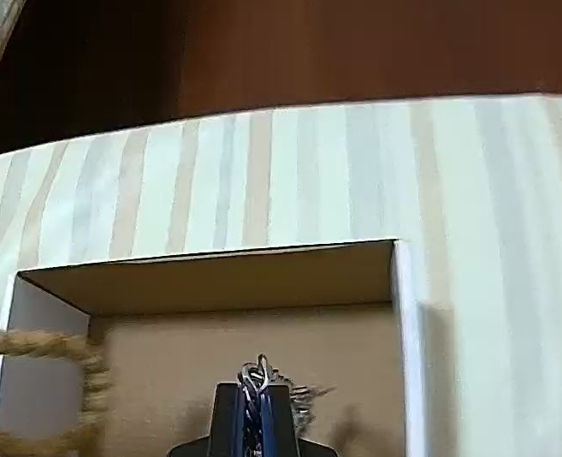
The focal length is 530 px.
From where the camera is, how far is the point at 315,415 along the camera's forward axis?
9.37 inches

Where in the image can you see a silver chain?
(255, 373)

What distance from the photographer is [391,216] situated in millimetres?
276

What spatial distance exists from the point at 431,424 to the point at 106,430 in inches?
6.52

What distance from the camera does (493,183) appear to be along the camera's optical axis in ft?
0.892

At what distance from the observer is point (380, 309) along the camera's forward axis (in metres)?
0.254

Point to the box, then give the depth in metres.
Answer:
[220, 262], 0.211 metres

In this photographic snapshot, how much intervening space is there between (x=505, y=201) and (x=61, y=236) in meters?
0.264

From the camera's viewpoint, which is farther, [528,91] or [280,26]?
[280,26]

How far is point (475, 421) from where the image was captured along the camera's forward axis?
223 millimetres

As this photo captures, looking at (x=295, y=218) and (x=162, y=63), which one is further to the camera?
(x=162, y=63)

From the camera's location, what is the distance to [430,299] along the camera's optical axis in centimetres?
25.3

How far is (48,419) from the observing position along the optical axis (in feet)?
0.762

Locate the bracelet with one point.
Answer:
(14, 347)

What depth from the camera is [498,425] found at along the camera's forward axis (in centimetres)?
21.9

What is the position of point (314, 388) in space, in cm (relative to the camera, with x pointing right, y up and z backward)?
(1.6, -7.6, -24.3)

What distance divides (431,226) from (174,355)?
5.90 inches

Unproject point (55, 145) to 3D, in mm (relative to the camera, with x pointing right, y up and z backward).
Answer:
(-163, 63, -356)

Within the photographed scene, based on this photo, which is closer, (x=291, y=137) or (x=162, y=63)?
(x=291, y=137)

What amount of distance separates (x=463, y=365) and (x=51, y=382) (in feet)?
0.667
